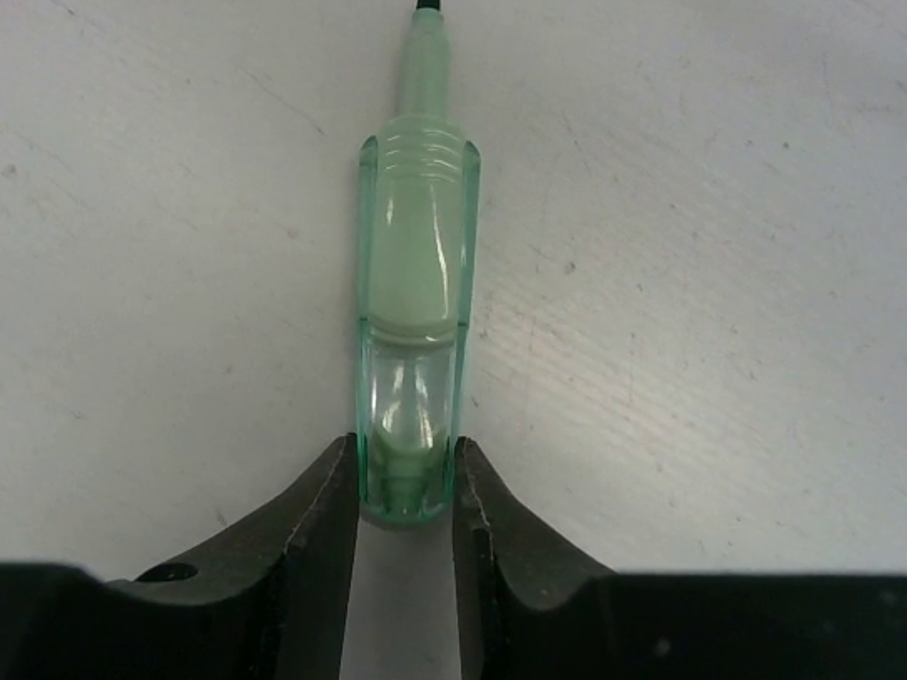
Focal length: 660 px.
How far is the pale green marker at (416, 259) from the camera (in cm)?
14.9
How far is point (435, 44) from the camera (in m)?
0.145
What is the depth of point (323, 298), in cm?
15.1
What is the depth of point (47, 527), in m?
0.149
